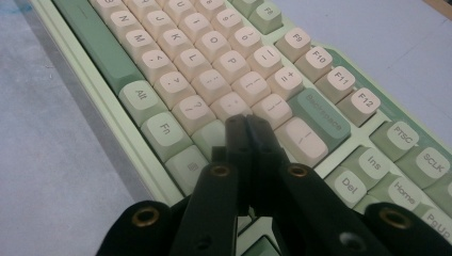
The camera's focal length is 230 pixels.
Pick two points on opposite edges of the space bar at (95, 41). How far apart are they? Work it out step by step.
Physical span ≈ 1.7 cm
Edge pixels: (86, 48), (109, 32)
Span in the image = √((109 − 86)² + (48 − 32)²) = 28 px
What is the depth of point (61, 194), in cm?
11.8
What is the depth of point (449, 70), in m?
0.228
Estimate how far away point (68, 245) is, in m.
0.109
